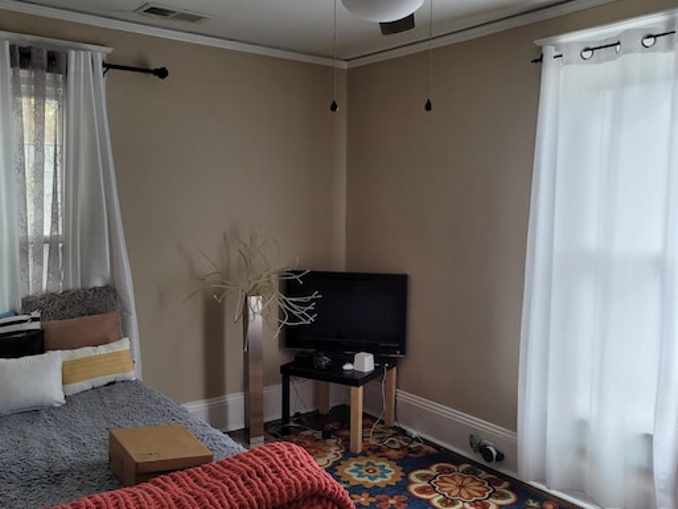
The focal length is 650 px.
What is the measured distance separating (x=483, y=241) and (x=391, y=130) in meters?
1.01

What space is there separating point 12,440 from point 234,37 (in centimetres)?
257

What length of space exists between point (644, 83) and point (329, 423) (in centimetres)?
266

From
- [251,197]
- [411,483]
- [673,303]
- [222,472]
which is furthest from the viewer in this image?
[251,197]

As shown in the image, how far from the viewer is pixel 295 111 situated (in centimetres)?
429

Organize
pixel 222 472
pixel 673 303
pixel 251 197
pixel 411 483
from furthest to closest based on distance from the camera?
pixel 251 197
pixel 411 483
pixel 673 303
pixel 222 472

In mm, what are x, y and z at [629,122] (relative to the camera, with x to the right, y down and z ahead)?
(1272, -578, 2904)

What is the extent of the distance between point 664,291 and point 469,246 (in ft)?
3.76

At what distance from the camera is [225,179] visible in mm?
3987

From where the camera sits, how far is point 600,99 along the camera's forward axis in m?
3.01

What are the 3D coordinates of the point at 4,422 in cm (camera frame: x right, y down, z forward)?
(-135, 68, 257)

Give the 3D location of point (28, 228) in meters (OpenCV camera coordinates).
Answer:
(-1.58, -0.13, 3.25)

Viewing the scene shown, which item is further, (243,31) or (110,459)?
(243,31)

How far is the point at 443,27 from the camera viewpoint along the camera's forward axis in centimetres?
364

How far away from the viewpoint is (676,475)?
2759 millimetres

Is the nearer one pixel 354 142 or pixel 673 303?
pixel 673 303

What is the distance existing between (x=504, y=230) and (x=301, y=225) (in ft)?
4.66

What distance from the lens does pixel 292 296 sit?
421 cm

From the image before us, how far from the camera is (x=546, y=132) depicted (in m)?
3.18

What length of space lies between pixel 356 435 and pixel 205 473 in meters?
1.98

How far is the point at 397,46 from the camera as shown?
13.4 feet

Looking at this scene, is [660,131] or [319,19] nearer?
[660,131]

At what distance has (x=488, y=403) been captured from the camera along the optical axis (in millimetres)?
3662
